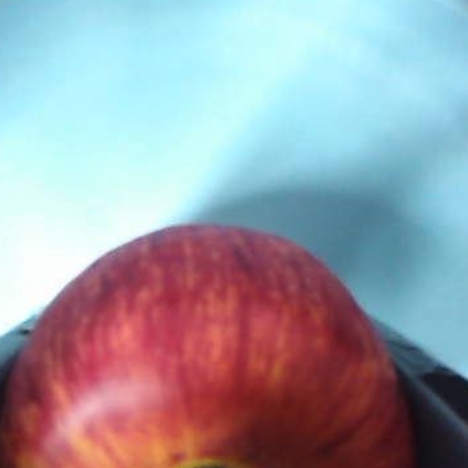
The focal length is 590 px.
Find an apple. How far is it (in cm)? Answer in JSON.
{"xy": [207, 349], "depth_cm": 7.9}
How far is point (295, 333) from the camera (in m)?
0.082
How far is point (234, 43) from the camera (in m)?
0.155
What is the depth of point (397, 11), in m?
0.145
